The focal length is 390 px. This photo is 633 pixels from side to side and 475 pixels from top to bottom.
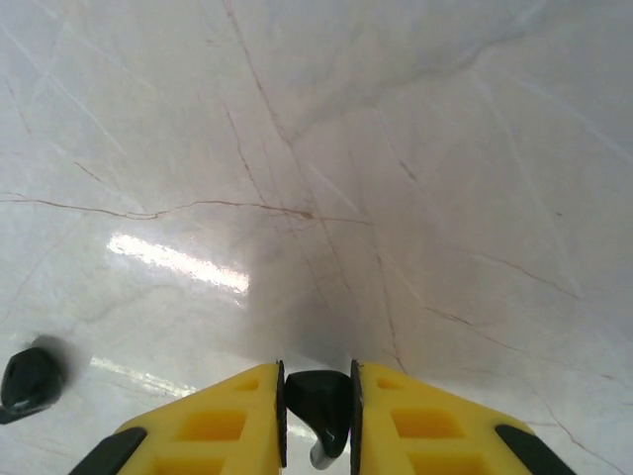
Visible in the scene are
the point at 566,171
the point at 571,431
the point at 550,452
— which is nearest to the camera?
the point at 550,452

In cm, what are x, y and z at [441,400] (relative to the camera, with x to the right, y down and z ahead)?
(2.4, 2.9, 7.0)

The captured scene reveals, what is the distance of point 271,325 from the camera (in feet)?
0.320

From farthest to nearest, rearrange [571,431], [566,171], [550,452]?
1. [571,431]
2. [566,171]
3. [550,452]

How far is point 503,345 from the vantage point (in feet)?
0.300

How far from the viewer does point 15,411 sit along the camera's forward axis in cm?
10.3

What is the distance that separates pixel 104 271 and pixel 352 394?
0.225ft

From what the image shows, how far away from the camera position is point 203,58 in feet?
0.256

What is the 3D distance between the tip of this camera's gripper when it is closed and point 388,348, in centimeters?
1.9

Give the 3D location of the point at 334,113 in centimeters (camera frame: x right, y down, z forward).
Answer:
(0.5, -2.5, 7.9)

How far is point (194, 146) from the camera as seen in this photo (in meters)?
0.085

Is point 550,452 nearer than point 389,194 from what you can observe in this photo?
Yes

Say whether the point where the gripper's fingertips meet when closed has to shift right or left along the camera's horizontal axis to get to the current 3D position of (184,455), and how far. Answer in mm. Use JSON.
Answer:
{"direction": "left", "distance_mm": 20}

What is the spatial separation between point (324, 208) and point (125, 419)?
0.295 feet

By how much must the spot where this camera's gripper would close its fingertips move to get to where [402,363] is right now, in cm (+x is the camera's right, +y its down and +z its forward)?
(2.1, -0.4, 0.4)

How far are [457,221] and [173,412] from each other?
0.219 ft

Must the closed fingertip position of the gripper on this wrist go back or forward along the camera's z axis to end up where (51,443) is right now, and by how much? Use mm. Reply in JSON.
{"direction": "forward", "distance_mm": 31}

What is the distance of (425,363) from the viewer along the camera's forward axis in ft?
0.314

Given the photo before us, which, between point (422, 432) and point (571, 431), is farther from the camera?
point (571, 431)

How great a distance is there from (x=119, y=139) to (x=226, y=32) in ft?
0.110

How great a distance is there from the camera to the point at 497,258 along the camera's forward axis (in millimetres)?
85

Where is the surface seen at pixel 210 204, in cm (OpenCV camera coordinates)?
(-2.3, -0.8, 8.9)

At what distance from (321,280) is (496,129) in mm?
49

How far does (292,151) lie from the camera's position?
82 mm

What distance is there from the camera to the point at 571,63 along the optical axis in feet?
0.230

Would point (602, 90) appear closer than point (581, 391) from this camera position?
Yes

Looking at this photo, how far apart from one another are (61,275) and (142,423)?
2.22 inches
